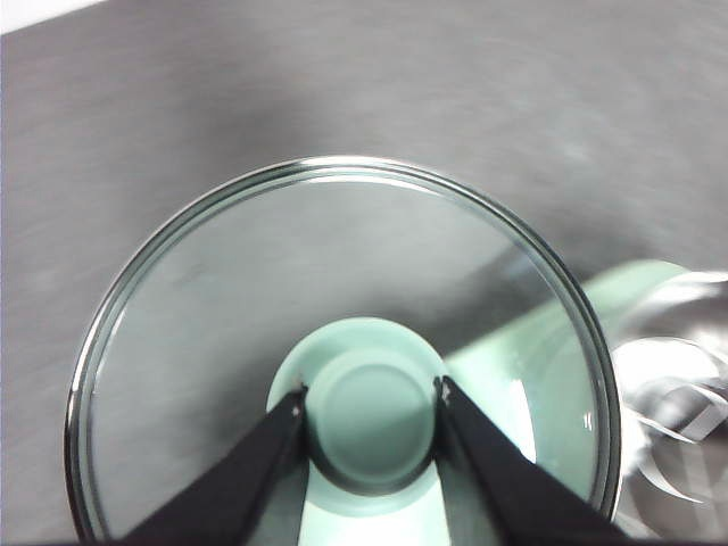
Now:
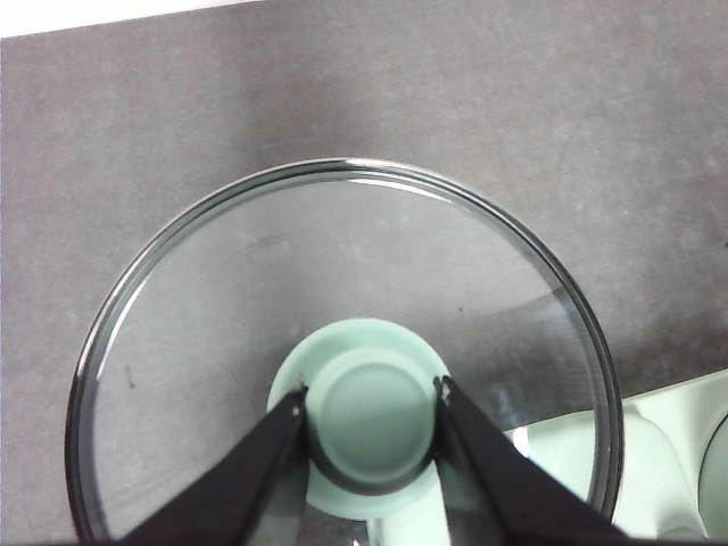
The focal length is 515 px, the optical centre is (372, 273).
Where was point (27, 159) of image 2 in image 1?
out of view
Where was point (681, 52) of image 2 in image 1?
out of view
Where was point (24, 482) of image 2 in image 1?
out of view
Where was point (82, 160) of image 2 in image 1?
out of view
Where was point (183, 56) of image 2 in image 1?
out of view
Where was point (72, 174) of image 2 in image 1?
out of view
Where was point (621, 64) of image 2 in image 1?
[418, 22]
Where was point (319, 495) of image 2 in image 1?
moved
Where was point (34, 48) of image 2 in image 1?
out of view
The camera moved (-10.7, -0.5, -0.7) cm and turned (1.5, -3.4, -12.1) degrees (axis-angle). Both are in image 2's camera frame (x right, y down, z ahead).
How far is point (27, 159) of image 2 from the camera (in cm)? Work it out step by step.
In image 1: out of view, so can't triangulate
Depth by eye ≈ 37.8 cm
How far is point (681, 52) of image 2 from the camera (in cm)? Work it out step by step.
In image 1: out of view, so can't triangulate
Depth by eye ≈ 45.9 cm
